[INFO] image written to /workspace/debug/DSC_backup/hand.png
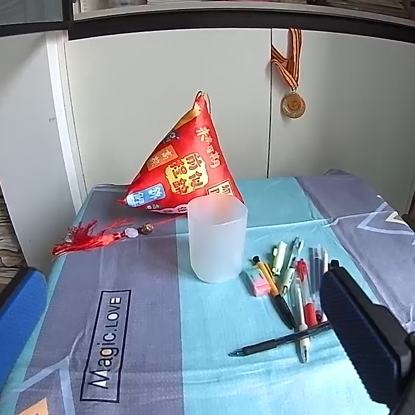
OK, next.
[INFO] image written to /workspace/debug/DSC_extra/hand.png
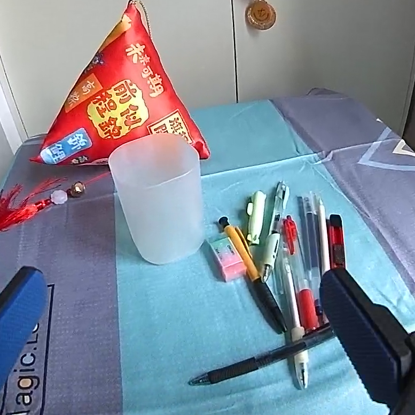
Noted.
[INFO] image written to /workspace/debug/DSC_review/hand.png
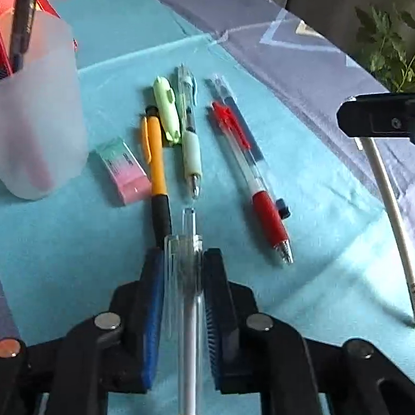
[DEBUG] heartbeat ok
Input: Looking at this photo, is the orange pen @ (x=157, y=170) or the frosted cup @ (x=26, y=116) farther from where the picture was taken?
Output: the orange pen
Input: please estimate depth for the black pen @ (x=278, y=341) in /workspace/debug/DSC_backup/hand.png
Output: 30.7 cm
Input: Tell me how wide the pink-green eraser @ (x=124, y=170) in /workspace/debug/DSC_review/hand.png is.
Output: 2.1 cm
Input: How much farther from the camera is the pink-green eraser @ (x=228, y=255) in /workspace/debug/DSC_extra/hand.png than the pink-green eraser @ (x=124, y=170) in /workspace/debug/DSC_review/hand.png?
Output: 7.8 cm
